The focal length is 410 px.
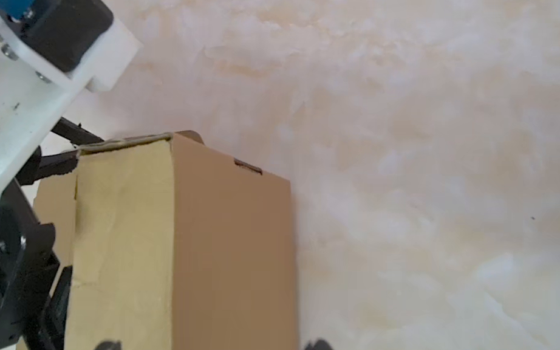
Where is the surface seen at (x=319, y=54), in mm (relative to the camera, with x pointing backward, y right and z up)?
(-331, 30, 91)

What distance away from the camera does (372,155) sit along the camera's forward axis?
304 millimetres

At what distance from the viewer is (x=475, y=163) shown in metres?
0.287

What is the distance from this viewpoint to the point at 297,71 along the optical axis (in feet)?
1.091

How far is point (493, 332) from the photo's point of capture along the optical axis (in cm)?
26.6

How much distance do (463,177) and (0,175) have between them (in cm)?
26.5

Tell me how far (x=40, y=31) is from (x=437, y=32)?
271mm

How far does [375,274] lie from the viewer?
287 mm

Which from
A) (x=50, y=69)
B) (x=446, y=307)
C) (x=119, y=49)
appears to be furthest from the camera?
(x=446, y=307)

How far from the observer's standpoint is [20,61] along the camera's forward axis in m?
0.153

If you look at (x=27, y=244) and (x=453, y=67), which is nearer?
(x=27, y=244)

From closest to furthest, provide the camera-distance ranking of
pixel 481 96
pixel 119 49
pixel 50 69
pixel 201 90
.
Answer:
pixel 50 69, pixel 119 49, pixel 481 96, pixel 201 90

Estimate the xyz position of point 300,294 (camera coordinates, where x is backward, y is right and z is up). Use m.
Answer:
(-0.296, 0.011, -0.075)

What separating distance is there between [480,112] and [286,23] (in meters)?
0.157

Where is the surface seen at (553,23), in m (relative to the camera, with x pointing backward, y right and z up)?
(-0.294, 0.174, 0.095)

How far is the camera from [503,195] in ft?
0.918

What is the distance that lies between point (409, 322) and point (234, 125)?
0.583 ft

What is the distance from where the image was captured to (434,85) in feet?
0.995

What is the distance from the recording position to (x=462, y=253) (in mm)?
278

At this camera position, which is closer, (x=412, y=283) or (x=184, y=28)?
(x=412, y=283)

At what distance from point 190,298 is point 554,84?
0.258 metres

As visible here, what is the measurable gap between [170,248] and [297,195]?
162mm

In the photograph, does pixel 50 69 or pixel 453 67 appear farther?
pixel 453 67
